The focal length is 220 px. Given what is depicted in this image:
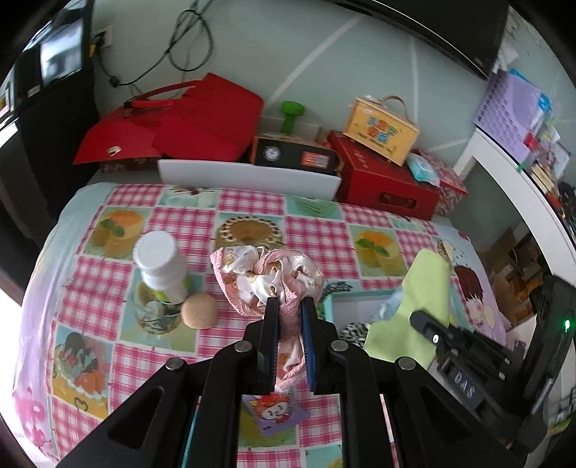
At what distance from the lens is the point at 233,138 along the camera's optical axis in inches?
15.33

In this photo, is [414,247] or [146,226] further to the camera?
[414,247]

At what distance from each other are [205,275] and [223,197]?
0.162m

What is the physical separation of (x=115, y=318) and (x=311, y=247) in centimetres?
33.2

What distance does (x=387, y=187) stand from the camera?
529 millimetres

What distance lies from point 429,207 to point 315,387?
69.7 cm

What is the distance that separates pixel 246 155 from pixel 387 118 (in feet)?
1.324

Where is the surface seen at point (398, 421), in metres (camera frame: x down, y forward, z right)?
(0.056, 0.048, 0.036)

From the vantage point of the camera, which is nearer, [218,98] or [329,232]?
[329,232]

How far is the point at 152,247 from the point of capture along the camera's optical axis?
0.202 meters

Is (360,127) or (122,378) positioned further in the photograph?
(360,127)

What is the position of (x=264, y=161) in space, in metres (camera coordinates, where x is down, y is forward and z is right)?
(-0.174, 0.423, -0.045)

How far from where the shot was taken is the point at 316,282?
0.121 metres

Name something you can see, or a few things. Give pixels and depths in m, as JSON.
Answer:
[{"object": "white-capped bottle", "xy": [160, 266], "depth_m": 0.195}, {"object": "bunched pink floral cloth", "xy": [267, 274], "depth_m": 0.120}, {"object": "tan round sponge", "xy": [199, 310], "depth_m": 0.256}]

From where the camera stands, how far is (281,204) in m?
0.416

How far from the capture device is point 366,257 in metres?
0.385

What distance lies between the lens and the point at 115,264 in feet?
0.892

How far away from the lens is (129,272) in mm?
273
